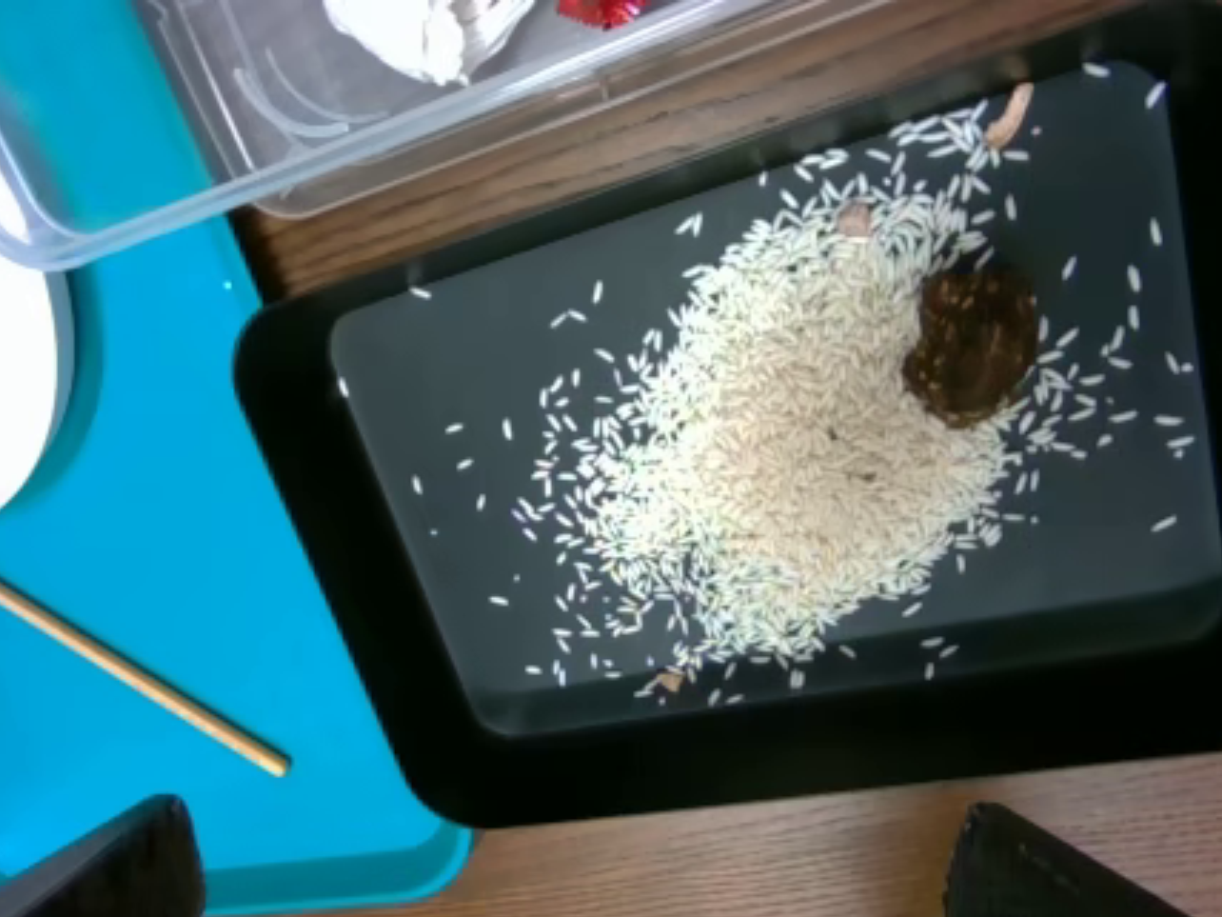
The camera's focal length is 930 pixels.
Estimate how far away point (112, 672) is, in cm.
39.0
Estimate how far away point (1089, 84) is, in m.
0.230
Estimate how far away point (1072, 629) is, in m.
0.283
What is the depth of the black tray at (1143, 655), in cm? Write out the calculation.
Actual span ≈ 19.7 cm
Opposite edges: (735, 147), (945, 775)
Span in pixels = √((945 − 735)² + (775 − 147)²) = 662 px
Depth = focal length × actual span ÷ span in pixels = 930 × 19.7 ÷ 662 = 27.7 cm
